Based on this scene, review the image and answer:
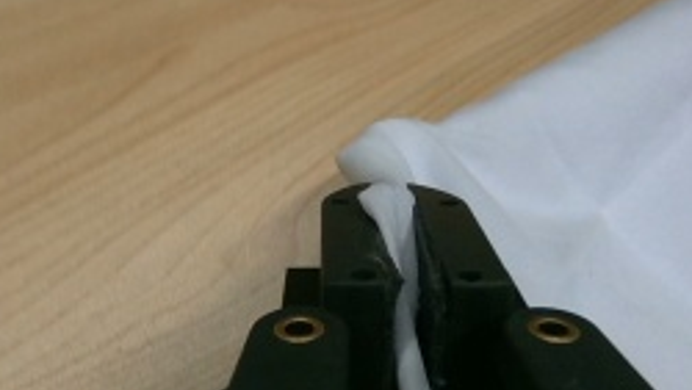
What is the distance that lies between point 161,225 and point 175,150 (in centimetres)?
2.5

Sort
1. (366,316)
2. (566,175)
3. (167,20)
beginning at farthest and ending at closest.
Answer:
(167,20) → (566,175) → (366,316)

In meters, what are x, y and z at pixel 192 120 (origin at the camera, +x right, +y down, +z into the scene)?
(-0.044, -0.021, 0.172)

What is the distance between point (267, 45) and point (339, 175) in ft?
0.18

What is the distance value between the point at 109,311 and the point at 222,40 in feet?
0.32

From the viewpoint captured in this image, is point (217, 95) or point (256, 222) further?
point (217, 95)

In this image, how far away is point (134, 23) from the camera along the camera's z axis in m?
0.19

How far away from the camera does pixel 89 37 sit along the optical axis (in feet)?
0.61

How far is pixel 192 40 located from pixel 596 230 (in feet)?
0.44

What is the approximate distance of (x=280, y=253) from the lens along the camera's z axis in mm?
150

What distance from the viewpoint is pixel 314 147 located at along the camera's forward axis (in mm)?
174

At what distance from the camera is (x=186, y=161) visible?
163 millimetres

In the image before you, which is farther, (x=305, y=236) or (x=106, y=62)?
(x=106, y=62)

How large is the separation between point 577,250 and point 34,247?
0.14 m

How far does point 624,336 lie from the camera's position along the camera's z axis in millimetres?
146

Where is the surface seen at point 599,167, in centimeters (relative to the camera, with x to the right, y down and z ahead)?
(7.4, -0.8, 17.7)

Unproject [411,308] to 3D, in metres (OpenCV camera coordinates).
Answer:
(0.010, 0.017, 0.090)

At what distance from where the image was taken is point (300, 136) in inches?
6.90

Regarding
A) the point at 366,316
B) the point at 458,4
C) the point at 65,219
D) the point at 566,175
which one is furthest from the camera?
the point at 458,4

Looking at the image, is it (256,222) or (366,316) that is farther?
(256,222)

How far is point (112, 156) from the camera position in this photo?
6.27 inches

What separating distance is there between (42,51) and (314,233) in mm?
99

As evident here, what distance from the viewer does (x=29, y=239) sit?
0.14 meters
